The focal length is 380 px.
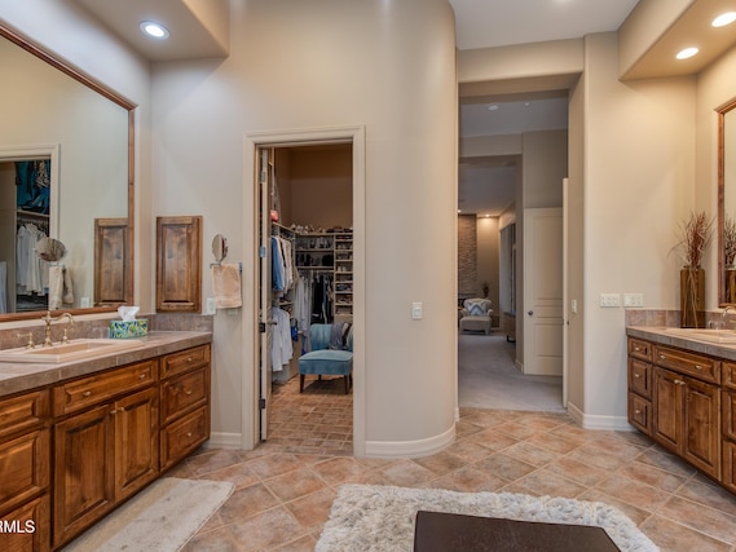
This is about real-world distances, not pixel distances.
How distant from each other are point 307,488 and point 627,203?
358cm

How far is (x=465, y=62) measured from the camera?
3.83 meters

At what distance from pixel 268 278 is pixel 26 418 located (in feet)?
6.56

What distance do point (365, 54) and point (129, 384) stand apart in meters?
2.83

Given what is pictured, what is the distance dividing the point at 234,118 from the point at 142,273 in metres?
1.47

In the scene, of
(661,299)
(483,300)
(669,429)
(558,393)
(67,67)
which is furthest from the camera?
(483,300)

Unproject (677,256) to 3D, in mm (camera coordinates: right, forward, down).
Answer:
(2736, 3507, -171)

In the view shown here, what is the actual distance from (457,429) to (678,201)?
2.83m

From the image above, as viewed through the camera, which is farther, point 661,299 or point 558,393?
point 558,393

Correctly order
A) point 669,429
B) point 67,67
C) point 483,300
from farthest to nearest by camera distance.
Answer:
1. point 483,300
2. point 669,429
3. point 67,67

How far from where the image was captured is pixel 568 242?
4065 mm

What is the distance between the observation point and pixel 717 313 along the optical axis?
3.20m

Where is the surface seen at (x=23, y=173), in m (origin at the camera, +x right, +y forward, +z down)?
(-2.09, 2.26, -0.62)

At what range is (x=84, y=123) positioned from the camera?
8.68ft

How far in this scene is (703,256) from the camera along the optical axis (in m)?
3.36

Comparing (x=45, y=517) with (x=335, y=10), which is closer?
(x=45, y=517)

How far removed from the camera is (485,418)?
3.83 m

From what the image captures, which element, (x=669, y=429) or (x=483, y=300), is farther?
(x=483, y=300)

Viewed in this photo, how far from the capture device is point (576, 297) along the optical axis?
3868 mm

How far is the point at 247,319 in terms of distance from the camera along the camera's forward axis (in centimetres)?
307

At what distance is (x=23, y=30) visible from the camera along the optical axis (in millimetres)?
2185

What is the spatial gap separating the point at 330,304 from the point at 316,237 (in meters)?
1.08

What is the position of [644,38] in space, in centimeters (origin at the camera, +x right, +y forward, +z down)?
(219, 313, -189)
